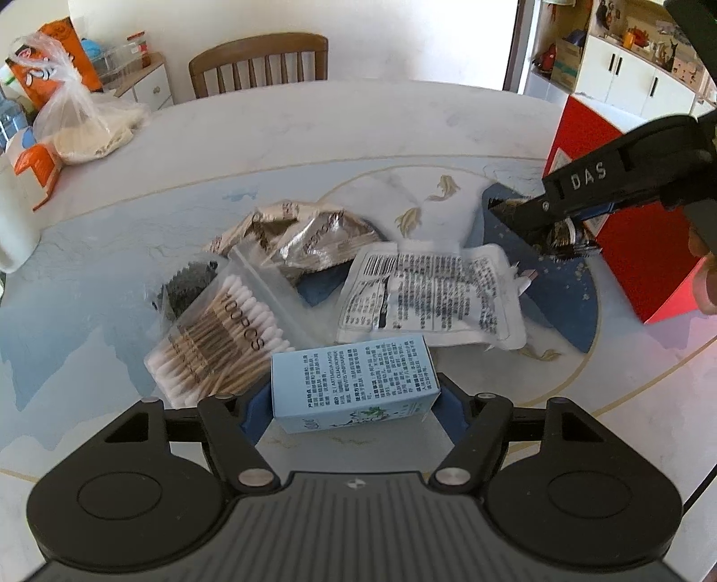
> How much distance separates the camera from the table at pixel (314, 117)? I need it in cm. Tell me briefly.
Around 39.0 cm.
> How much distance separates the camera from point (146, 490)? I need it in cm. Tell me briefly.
Around 4.9 cm.
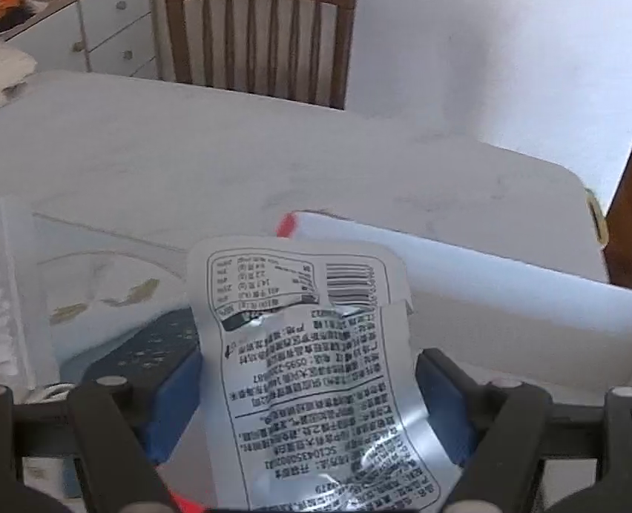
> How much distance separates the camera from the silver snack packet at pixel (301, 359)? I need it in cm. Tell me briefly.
Around 12.6 cm.
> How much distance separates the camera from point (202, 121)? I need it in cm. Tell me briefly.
Around 61.4 cm.
